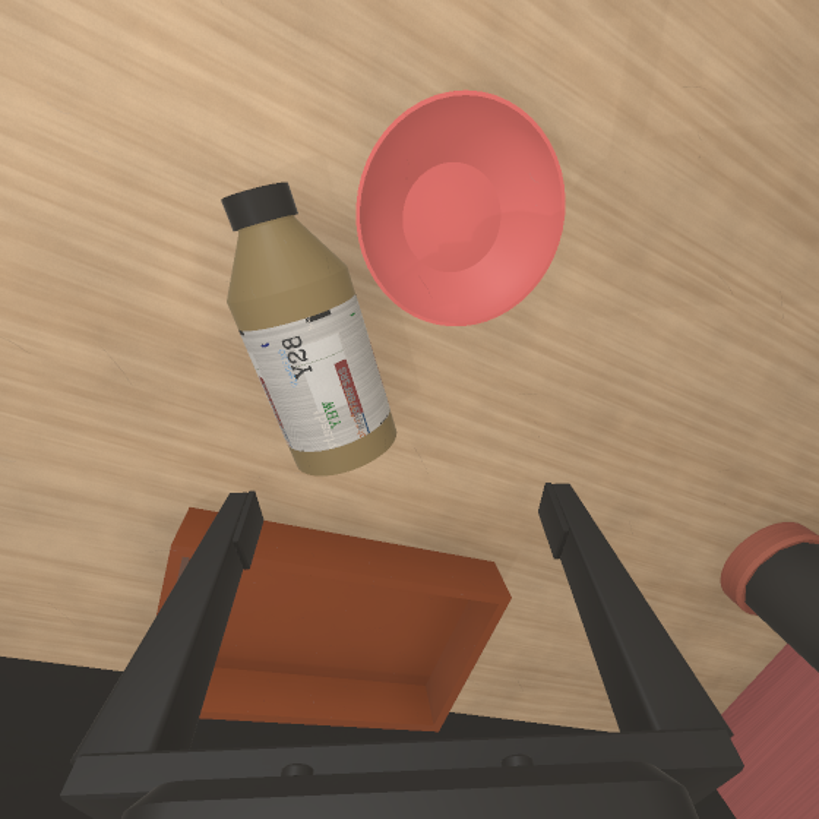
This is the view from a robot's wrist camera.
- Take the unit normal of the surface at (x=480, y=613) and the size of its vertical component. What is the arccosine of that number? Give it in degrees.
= 90
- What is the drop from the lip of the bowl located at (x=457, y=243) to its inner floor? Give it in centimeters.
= 2.2
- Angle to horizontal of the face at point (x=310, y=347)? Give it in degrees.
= 7
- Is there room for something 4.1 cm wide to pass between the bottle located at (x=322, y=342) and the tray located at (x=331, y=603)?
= Yes.
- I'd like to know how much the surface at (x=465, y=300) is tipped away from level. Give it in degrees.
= 41
